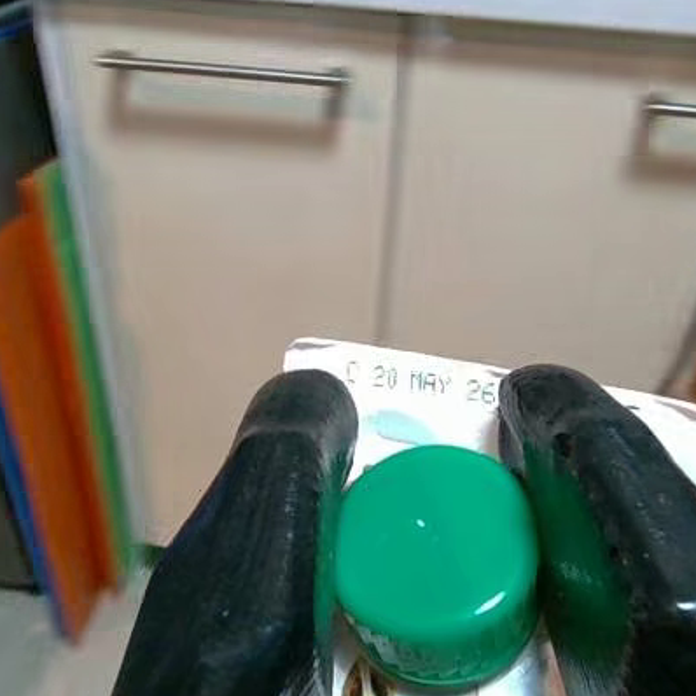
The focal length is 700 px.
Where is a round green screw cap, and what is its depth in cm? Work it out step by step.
Location: (436, 535)
Edge pixels: (437, 446), (437, 684)
Apparent size = 684 - 446 = 238 px
True size: about 2.8 cm
Depth = focal length * true size / apparent size = 700 * 2.8 / 238 = 8.2 cm
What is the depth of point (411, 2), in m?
0.511
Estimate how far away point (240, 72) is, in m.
0.553
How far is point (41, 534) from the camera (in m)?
0.762
